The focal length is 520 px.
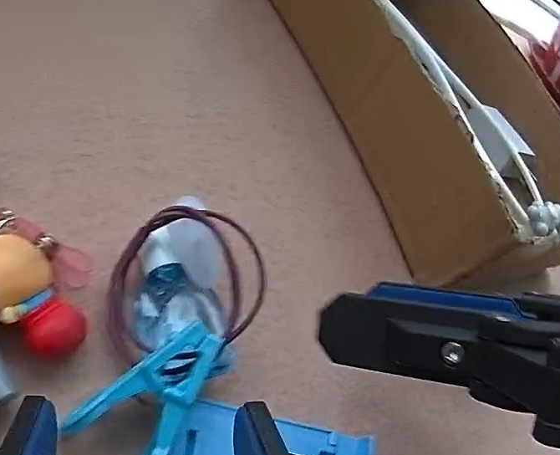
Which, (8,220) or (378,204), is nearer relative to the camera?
(8,220)

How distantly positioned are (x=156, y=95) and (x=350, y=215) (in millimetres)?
105

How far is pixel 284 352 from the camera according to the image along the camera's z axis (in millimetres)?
189

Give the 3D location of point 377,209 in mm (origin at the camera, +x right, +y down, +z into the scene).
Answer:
(50, -9, 258)

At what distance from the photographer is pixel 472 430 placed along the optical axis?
0.732 ft

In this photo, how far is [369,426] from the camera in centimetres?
19.3

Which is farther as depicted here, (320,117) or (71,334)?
(320,117)

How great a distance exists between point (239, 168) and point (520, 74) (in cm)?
25.2

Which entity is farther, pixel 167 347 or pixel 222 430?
pixel 222 430

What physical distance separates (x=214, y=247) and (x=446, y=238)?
110mm

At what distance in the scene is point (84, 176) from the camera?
181mm

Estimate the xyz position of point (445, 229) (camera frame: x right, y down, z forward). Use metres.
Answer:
(0.076, 0.000, 0.226)

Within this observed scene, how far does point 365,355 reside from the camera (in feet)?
0.426

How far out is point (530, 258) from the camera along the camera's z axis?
0.760 feet

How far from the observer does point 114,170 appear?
189 millimetres

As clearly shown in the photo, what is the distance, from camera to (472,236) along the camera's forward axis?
214mm

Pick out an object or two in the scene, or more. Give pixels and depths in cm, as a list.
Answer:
- pink cloth (61, 57): 20.5 cm

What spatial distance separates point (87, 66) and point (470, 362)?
7.52 inches
